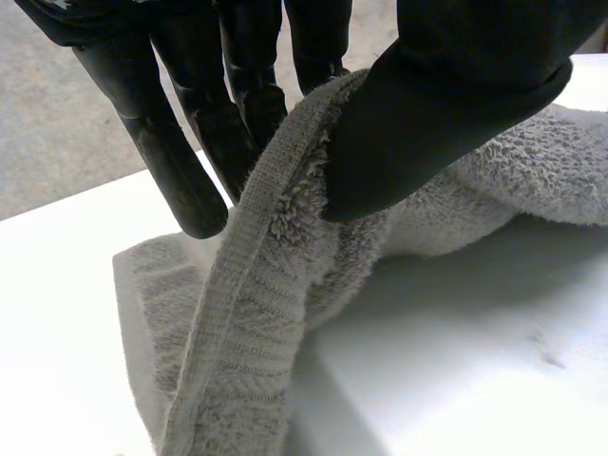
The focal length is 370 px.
How far is pixel x=44, y=114 from where the picture was taken? A rough figure will do.
Maybe 24 inches.

Let me know the depth of pixel x=110, y=161. A rough figure will do.
Around 26 inches.

What is the depth value of pixel x=123, y=196? A rough figure will do.
Pixel x=123, y=196 sits about 24 inches away.

What depth does the camera see pixel x=34, y=27 at? A rough figure will do.
It's 22 inches away.

Roughly how far is pixel x=110, y=161 from pixel x=123, y=196 in the actual scene? A rough figure will do.
Roughly 4 inches in a straight line.

Work out how far pixel x=104, y=109 is from the camera's viewpoint. A rough figure will do.
Its depth is about 25 inches.

Quick check: how far is pixel x=104, y=109 from pixel x=23, y=90? A rough figure will do.
Around 4 inches, point to point.

